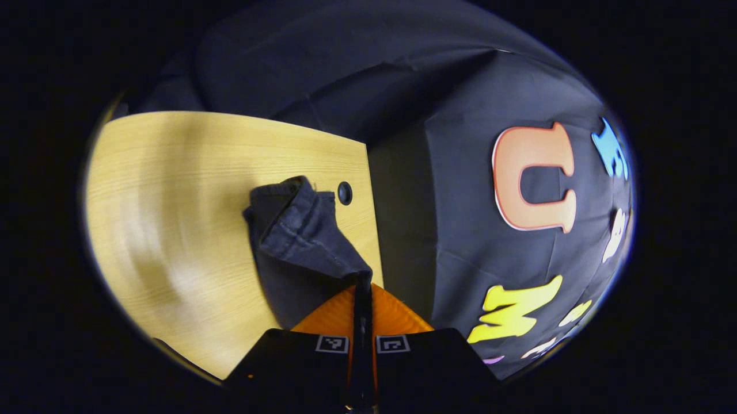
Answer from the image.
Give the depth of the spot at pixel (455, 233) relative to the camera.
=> 15.5 inches
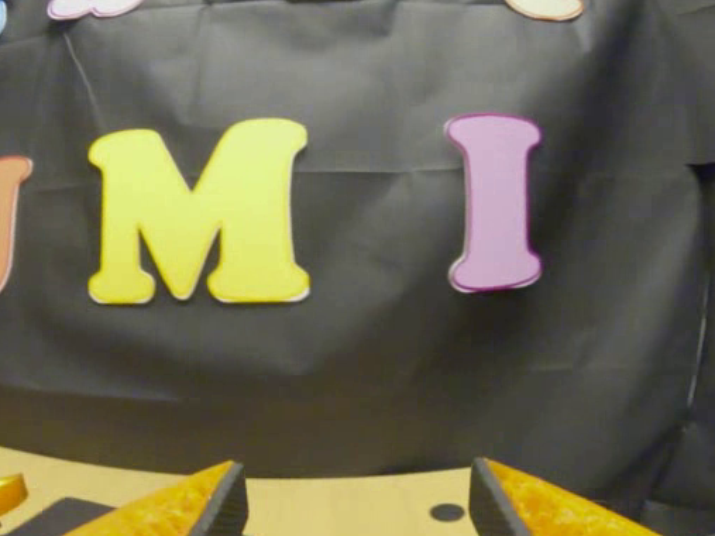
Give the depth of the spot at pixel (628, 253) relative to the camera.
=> 28.5 inches
